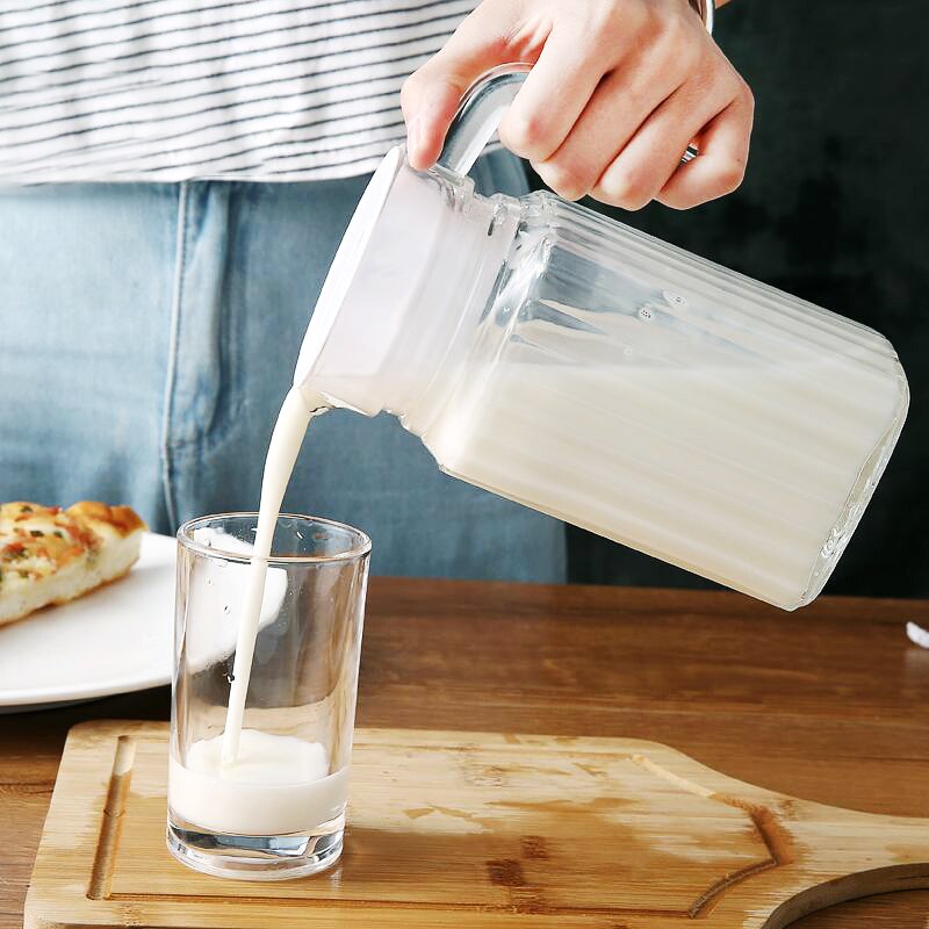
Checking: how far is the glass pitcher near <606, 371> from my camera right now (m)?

Roughly 0.73m.

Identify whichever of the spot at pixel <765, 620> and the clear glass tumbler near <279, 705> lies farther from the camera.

Farther: the spot at pixel <765, 620>

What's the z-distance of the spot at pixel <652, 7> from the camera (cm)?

Roughly 76cm from the viewpoint.

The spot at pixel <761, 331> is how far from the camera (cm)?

Estimated at 76cm.

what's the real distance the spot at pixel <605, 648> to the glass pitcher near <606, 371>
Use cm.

31cm

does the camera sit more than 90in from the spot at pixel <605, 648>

nope

